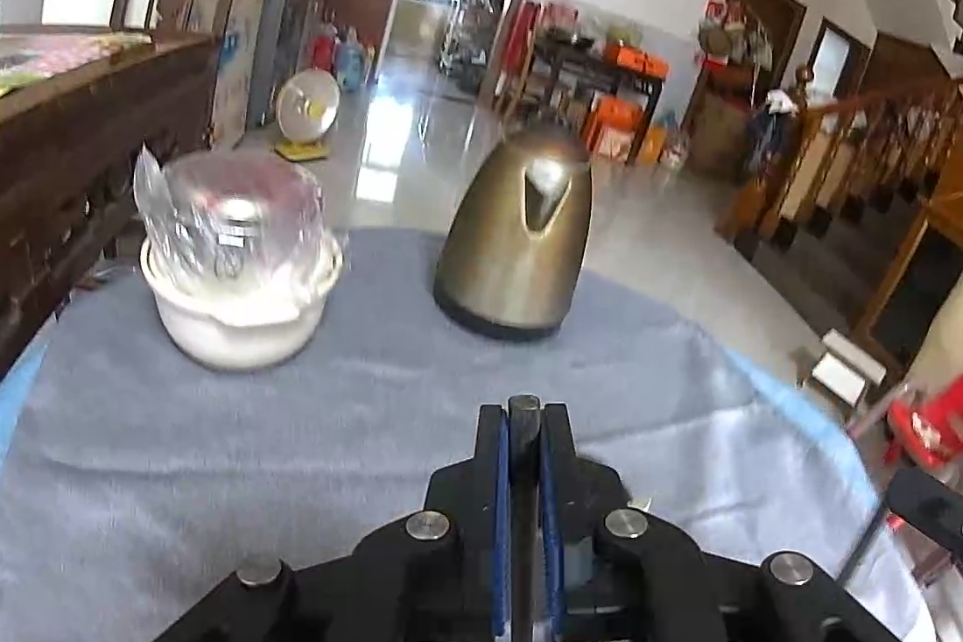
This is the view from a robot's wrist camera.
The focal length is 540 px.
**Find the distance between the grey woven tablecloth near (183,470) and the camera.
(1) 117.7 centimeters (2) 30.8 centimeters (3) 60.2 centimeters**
2

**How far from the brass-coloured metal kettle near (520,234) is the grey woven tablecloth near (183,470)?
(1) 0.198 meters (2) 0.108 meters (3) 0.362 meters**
3

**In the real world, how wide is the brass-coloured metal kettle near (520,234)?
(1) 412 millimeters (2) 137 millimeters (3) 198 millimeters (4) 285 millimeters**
2

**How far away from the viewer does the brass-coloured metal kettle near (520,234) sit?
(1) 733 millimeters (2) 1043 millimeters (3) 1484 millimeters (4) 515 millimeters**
4

